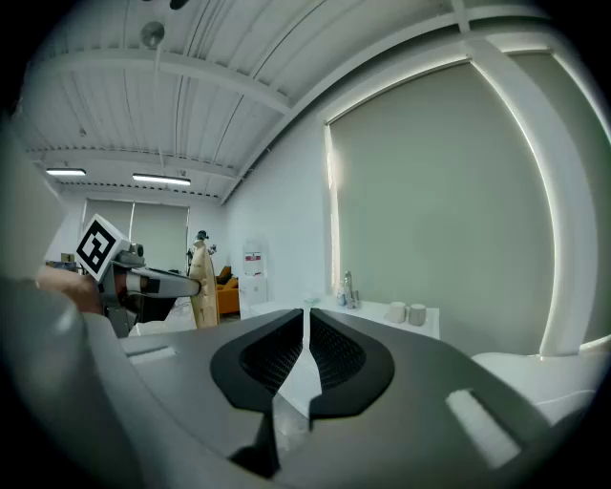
(1) In this picture, how far from the camera is the spot at pixel (393,119)? I need it in mm. Number only.
Solution: 813
(2) In this picture, how far from the camera is the spot at pixel (297,237)? I need it in mm. Number only.
Solution: 1336
(3) In this picture, how far from the camera is the spot at pixel (236,190)? I need it in mm. Number only.
Solution: 3158
(4) In this picture, how far from the camera is the spot at pixel (389,268)? I need it in mm. Number only.
Solution: 867
(5) In this picture, how far from the camera is the spot at pixel (233,284)? I need it in mm. Number only.
Solution: 2010
